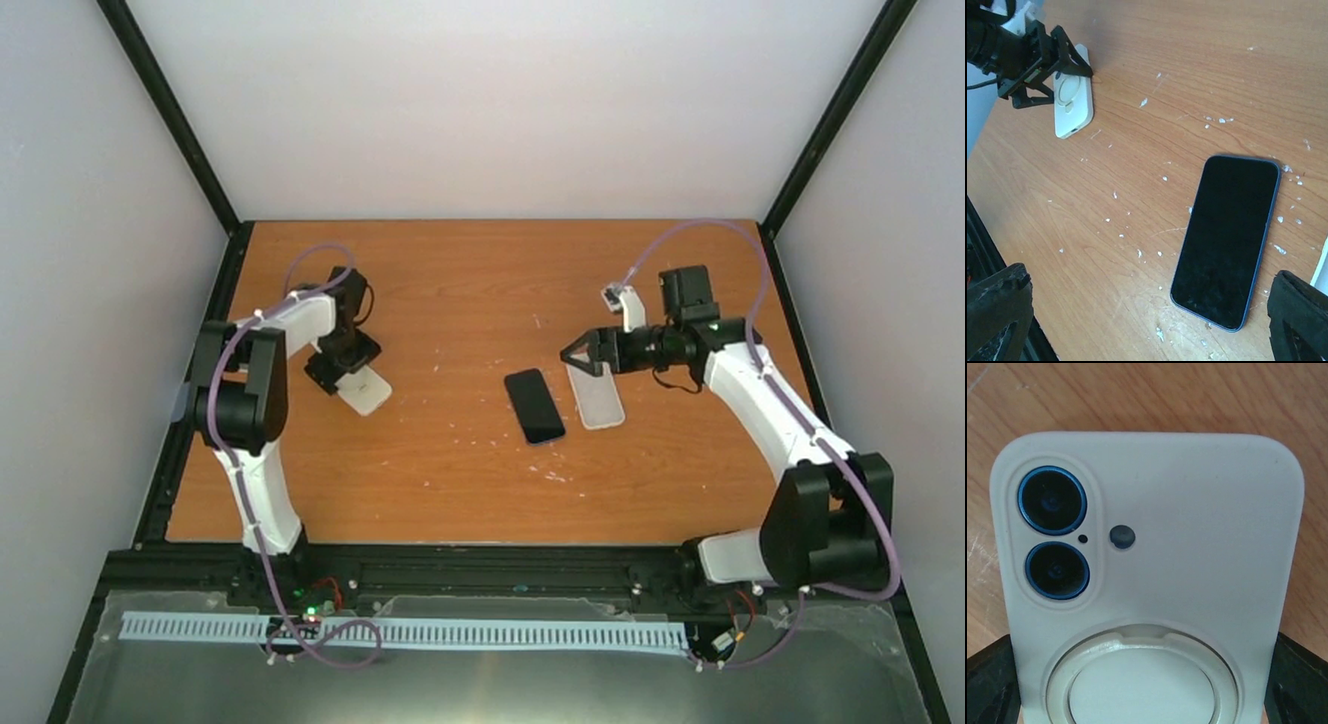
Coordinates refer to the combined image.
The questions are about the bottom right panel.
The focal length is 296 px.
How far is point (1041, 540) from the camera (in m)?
0.068
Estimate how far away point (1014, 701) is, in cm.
6.4
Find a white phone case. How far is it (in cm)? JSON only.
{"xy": [1147, 552], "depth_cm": 6.9}
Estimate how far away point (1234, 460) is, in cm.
6.3
